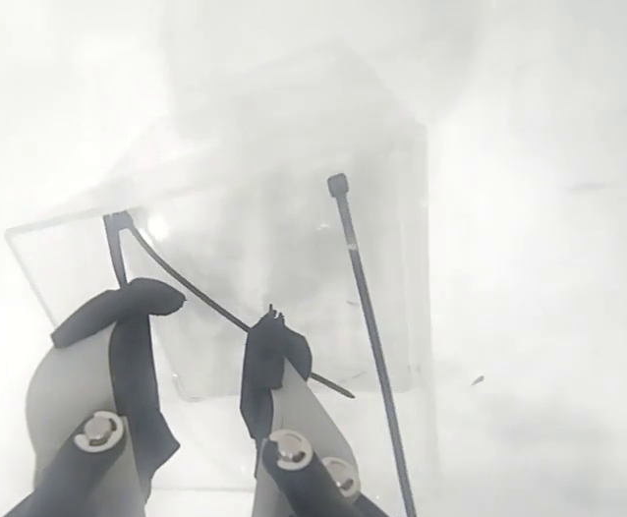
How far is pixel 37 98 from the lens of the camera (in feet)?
0.42

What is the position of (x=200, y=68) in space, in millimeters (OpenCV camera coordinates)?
(-31, -49, 123)

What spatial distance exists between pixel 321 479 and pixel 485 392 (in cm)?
10.0

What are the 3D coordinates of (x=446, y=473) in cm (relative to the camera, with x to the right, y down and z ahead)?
(4.8, 8.2, 16.9)

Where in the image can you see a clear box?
[285, 143]

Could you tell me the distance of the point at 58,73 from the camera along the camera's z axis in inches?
4.91

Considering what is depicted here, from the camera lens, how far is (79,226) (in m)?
0.14

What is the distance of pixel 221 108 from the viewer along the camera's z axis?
12.7cm

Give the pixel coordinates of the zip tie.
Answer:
(207,297)

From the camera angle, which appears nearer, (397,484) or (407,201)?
(407,201)

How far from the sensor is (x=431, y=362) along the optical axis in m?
0.15

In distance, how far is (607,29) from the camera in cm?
11.9

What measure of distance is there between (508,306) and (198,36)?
11.2cm

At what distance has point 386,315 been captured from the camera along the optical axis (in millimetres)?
147

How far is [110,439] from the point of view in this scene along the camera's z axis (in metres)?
0.07

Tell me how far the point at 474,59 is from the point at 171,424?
0.512 ft

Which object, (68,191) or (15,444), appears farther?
(15,444)
